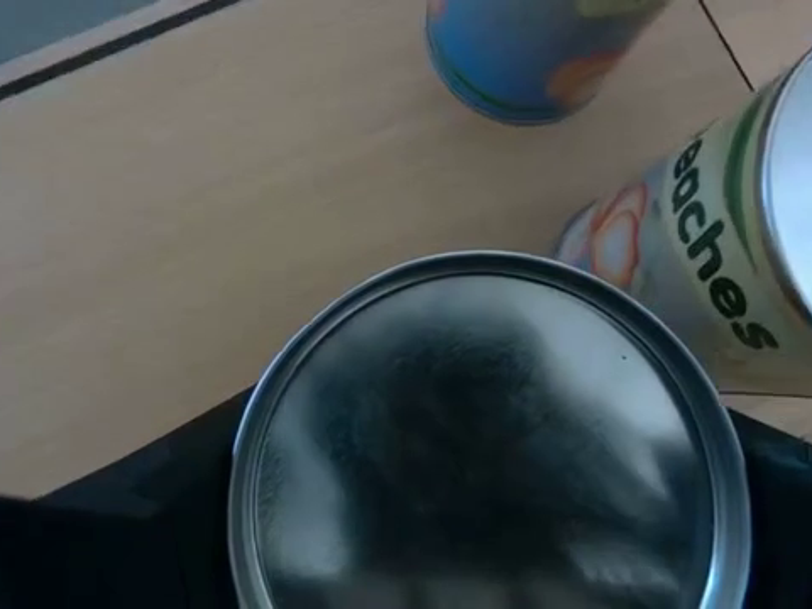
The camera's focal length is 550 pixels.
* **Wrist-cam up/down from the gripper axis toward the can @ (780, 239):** up
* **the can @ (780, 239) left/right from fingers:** right 4.5 cm
